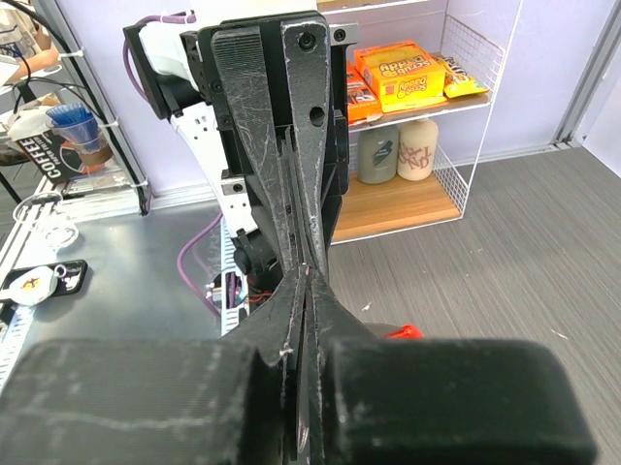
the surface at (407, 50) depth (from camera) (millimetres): 613
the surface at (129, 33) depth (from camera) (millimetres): 453
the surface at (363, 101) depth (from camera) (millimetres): 551
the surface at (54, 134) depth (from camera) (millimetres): 845
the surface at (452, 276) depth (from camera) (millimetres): 659
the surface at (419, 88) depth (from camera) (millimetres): 566
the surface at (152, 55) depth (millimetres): 455
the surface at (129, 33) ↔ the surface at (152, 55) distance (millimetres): 38
